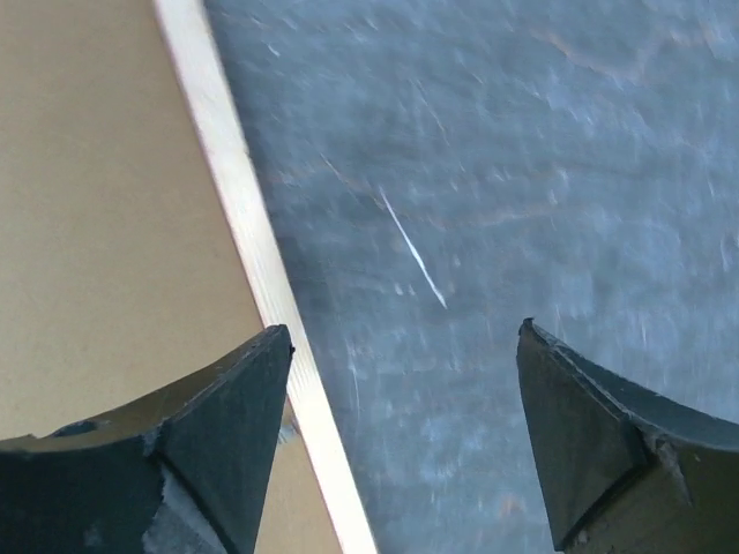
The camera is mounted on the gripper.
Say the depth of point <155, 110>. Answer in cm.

Depth: 20.3cm.

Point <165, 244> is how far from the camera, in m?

Estimated at 0.211m.

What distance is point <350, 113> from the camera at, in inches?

Depth: 9.1in.

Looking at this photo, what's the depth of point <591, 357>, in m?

That's 0.297m.

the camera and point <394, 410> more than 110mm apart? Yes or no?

yes

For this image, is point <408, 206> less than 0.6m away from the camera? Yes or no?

yes

